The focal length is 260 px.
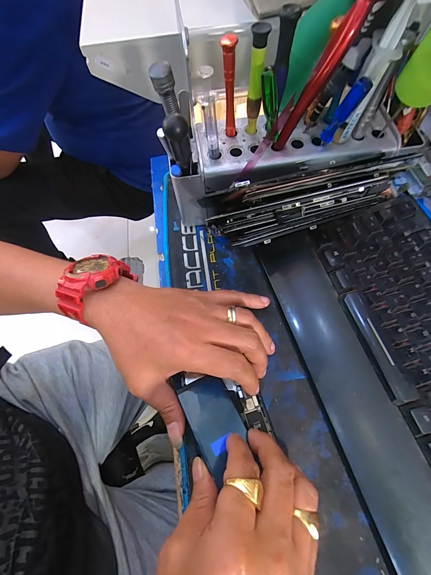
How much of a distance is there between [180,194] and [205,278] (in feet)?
0.314

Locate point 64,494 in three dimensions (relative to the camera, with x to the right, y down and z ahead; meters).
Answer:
(-0.178, 0.244, 0.306)

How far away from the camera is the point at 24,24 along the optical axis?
0.454 m

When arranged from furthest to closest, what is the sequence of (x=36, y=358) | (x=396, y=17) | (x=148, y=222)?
(x=148, y=222) > (x=36, y=358) > (x=396, y=17)

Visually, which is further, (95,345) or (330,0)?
(95,345)

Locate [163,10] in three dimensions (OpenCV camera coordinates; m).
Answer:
(-0.099, -0.531, 0.498)

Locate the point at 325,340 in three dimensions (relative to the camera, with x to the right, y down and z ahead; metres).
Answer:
(0.110, 0.053, 0.259)

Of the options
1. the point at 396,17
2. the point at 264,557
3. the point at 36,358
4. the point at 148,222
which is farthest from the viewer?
the point at 148,222

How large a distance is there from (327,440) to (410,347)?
11.4 centimetres

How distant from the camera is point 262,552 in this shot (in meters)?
0.140

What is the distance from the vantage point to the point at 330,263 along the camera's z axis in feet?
0.889

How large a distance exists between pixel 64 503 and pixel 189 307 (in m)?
0.287

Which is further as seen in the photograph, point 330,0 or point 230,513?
point 330,0

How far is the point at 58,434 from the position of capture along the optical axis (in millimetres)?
401

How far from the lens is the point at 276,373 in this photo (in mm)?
259

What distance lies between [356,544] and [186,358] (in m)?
0.205

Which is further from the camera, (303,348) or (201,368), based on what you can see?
(303,348)

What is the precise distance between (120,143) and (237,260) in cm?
57.6

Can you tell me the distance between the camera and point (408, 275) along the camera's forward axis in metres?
0.260

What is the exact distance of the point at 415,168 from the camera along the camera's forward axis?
338 mm

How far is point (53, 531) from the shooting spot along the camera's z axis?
10.79 inches

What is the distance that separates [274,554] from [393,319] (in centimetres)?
20.7

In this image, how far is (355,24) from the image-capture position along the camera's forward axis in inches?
7.18
